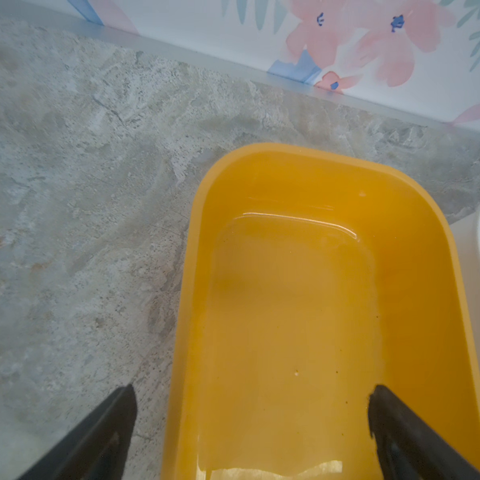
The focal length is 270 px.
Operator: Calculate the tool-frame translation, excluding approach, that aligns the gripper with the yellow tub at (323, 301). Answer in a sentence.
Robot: It's 2.3 in right and 1.6 in down in the gripper's frame.
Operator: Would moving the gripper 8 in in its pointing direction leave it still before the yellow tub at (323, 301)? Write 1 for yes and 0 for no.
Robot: 0
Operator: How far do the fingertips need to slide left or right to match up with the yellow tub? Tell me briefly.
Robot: 2.3 in right or so.
